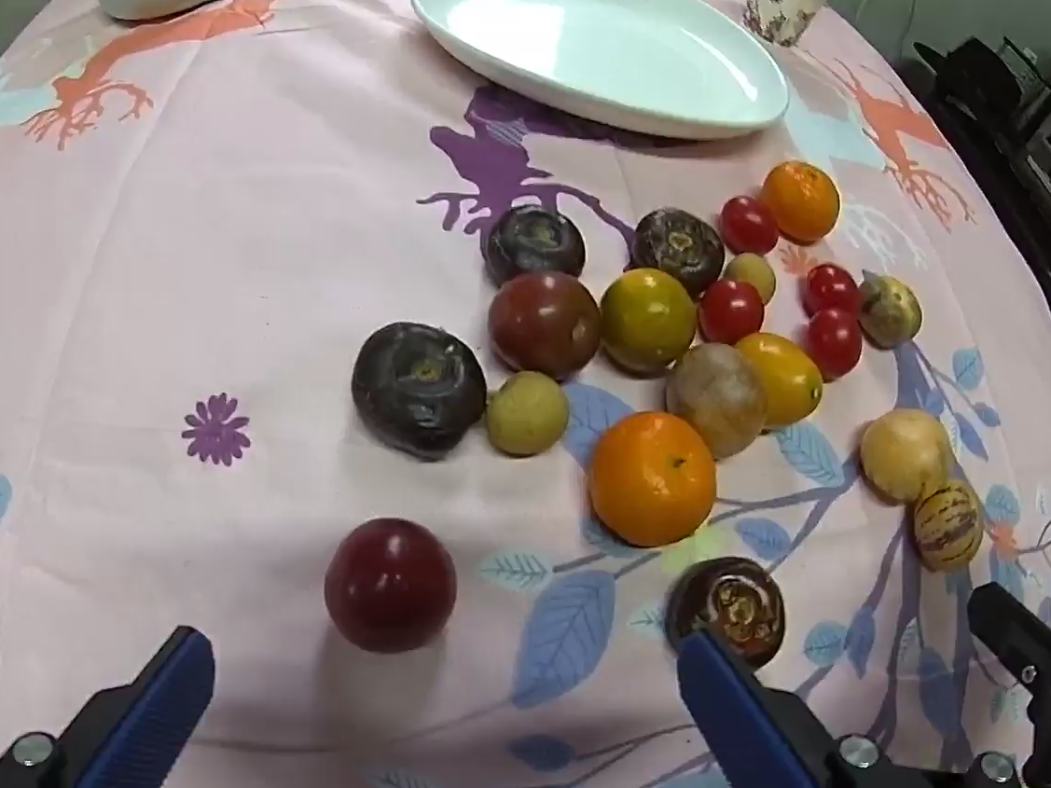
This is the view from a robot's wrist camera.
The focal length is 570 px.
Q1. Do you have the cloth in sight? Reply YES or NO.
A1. YES

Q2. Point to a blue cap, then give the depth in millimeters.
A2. not in the image

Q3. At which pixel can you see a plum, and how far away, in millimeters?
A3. (389, 585), 151mm

